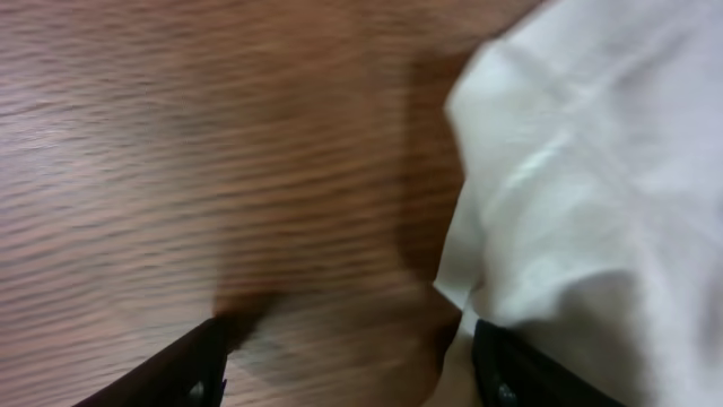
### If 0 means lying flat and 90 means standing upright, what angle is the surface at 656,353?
About 10°

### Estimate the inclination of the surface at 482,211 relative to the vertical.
About 67°

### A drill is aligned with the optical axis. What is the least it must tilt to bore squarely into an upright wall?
About 72°

